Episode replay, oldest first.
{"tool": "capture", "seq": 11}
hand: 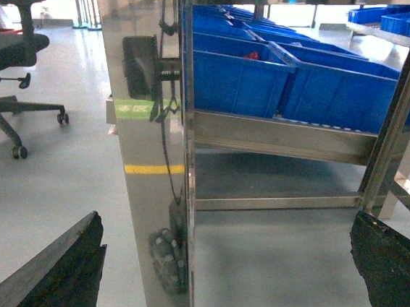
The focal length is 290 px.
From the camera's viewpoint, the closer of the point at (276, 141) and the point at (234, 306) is the point at (234, 306).
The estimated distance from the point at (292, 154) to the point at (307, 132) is 0.081 meters.
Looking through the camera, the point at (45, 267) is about 0.070 meters away.
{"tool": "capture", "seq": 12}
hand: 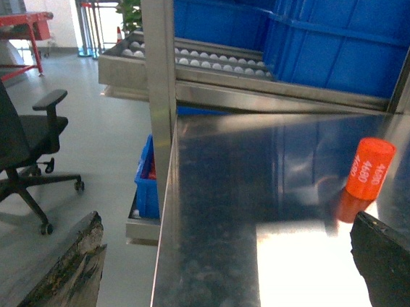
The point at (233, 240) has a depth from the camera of 0.352 meters.
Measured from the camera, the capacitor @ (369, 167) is 0.416 meters away.
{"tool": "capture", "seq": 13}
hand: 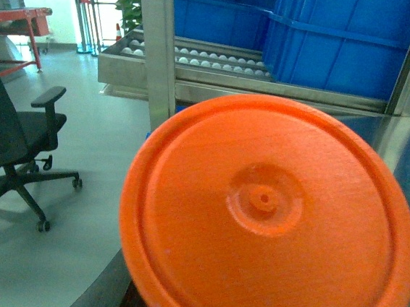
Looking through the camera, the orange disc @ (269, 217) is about 0.073 meters away.
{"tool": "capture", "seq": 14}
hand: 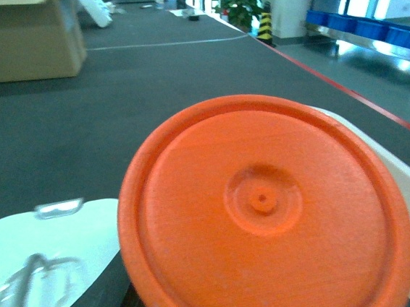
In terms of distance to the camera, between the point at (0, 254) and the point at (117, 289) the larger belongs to the point at (0, 254).
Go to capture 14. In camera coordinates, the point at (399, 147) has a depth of 0.597 meters.
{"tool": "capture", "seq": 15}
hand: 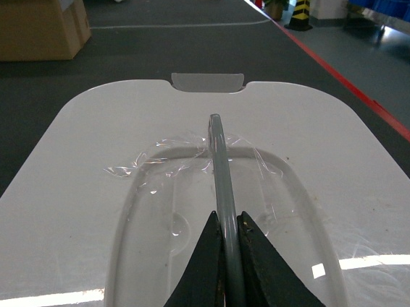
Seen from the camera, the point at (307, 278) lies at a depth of 0.122 meters.
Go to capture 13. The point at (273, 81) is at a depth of 0.863 meters.
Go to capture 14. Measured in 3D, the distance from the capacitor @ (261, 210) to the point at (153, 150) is 0.030 meters.
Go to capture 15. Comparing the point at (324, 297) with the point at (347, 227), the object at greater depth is the point at (347, 227).
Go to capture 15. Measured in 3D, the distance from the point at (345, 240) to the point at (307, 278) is 0.029 meters.
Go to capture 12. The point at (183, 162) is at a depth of 0.520 meters.
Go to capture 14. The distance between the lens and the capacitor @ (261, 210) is 0.072 meters.
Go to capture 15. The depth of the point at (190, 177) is 0.167 meters.
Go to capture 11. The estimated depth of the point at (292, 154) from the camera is 0.891 meters.
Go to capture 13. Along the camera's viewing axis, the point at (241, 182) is 0.076 meters out.
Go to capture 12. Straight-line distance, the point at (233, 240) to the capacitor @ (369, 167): 0.227 meters.
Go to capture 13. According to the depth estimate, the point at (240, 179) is 0.076 meters from the camera.
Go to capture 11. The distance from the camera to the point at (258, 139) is 0.858 meters.
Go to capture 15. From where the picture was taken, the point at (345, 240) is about 0.136 meters away.
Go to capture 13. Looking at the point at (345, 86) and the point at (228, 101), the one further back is the point at (345, 86).
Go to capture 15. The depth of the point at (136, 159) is 0.177 meters.
